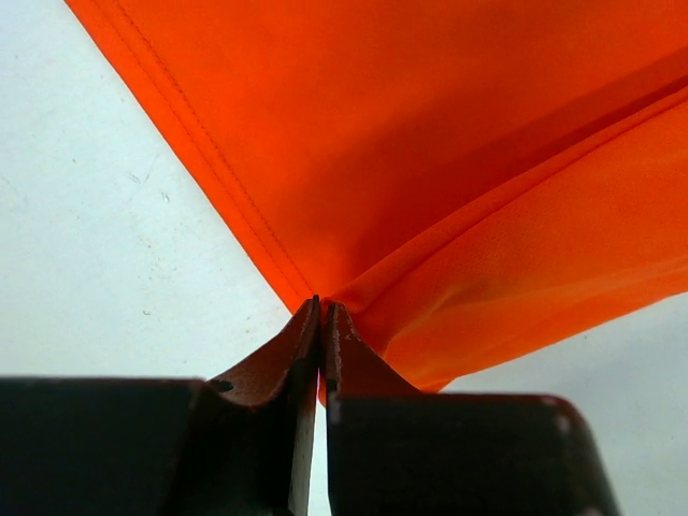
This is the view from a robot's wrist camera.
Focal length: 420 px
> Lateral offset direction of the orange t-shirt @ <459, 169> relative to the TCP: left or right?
right
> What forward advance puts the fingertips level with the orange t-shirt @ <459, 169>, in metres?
approx. 0.05 m
